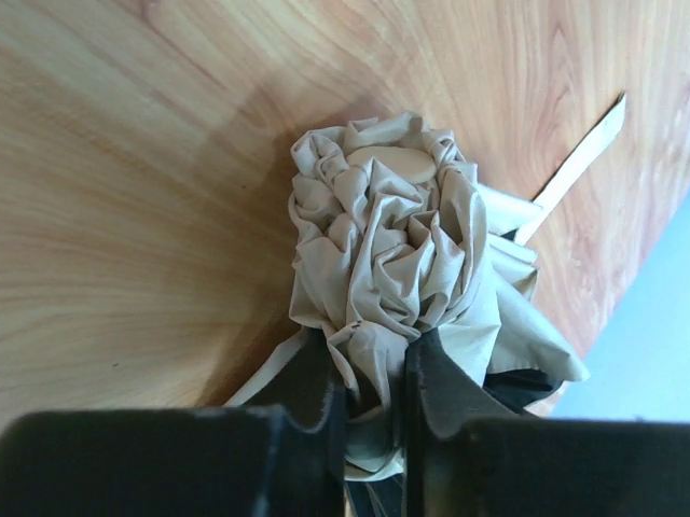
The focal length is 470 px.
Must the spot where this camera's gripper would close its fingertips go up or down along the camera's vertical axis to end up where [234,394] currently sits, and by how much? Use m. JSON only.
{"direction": "down", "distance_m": 0.026}

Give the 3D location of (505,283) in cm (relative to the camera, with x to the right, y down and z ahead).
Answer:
(6.1, 1.0, 17.2)

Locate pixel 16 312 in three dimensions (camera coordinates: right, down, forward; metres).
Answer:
(-0.066, 0.011, 0.099)

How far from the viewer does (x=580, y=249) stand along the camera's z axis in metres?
0.388

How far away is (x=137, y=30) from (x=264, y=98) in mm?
32

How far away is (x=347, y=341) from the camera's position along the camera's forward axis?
0.349 ft

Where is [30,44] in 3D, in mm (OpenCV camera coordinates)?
(-52, -35, 81)

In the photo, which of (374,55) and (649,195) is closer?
(374,55)

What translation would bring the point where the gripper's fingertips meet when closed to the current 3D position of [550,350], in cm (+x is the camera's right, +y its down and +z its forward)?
(6.6, 1.6, 1.9)

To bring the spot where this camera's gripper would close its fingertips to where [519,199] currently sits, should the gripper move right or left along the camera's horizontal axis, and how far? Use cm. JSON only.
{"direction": "right", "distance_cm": 6.6}

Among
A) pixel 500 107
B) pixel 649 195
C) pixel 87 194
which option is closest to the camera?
pixel 87 194

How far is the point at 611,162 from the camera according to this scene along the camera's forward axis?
341 millimetres

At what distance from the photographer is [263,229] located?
0.134 m

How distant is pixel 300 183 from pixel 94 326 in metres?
0.059

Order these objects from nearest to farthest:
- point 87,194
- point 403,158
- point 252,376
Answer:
point 87,194
point 403,158
point 252,376

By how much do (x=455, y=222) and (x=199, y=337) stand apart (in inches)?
3.08

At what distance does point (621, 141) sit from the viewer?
336 millimetres

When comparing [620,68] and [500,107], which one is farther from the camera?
[620,68]

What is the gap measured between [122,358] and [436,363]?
0.257 ft

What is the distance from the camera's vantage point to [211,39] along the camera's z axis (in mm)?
100

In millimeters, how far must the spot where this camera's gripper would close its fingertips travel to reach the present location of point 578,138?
201

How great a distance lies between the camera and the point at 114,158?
0.098 m

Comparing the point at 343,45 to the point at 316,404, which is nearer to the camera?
the point at 316,404

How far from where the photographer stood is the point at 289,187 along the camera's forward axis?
0.133 metres

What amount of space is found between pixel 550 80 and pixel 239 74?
16.5 cm

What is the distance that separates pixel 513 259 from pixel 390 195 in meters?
0.090

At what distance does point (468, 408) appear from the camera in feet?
0.241
